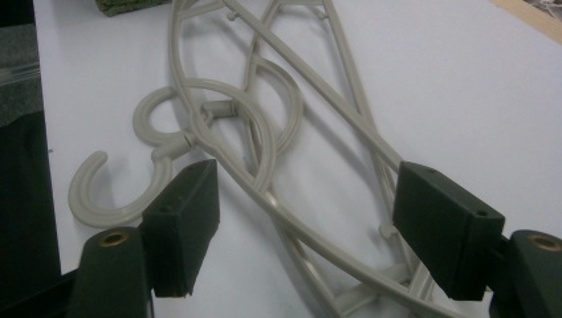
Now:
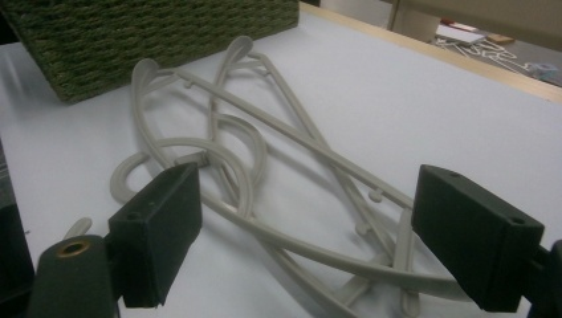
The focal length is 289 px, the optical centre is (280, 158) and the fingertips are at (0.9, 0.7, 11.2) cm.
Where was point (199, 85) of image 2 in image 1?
[244, 19]
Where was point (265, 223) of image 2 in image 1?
[281, 199]
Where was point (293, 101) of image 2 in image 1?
[346, 58]
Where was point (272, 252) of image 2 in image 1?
[283, 236]
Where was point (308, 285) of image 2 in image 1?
[312, 283]
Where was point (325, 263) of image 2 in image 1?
[334, 263]
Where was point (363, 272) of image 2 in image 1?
[374, 285]
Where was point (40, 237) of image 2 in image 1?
[60, 159]
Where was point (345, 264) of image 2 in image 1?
[356, 271]
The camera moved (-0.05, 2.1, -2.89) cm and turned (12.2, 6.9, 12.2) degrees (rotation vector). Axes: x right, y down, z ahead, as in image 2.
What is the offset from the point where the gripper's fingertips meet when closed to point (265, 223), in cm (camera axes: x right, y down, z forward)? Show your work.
Same point in image 1: (281, 199)
Lens distortion: small
Without the rotation = (281, 199) rotated by (-12.2, -6.9, -12.2) degrees = (261, 267)
Disparity in y = 267 − 223 = 44 px
Pixels from centre = 267 − 158 = 109 px
Depth = (focal length × move down − pixels from centre × move ahead) / disparity = (289 × 2.1 − 109 × (-2.89)) / 44 = (606.9 − (-315.01)) / 44 = 921.91 / 44 = 21.0 cm
Right of the camera = (x − centre x) × depth / focal length = (265 − 280) × 21.0 / 289 = -1.1 cm
Down from the camera = (y − centre y) × depth / focal length = (223 − 158) × 21.0 / 289 = 4.7 cm
Offset = (right, down, depth) − fingertips = (-1.1, 4.7, 21.0) − (0.9, 0.7, 11.2) = (-2.0, 4.0, 9.8) cm
Between the fingers? no
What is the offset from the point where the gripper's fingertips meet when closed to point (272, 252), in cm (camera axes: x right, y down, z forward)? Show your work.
Same point in image 1: (283, 236)
Lens distortion: small
Without the rotation = (283, 236) rotated by (-12.2, -6.9, -12.2) degrees = (272, 308)
Disparity in y = 308 − 252 = 56 px
Pixels from centre = 308 − 158 = 150 px
Depth = (focal length × move down − pixels from centre × move ahead) / disparity = (289 × 2.1 − 150 × (-2.89)) / 56 = (606.9 − (-433.5)) / 56 = 1040.4 / 56 = 18.6 cm
Right of the camera = (x − centre x) × depth / focal length = (272 − 280) × 18.6 / 289 = -0.5 cm
Down from the camera = (y − centre y) × depth / focal length = (252 − 158) × 18.6 / 289 = 6.0 cm
Offset = (right, down, depth) − fingertips = (-0.5, 6.0, 18.6) − (0.9, 0.7, 11.2) = (-1.4, 5.3, 7.4) cm
Between the fingers? no
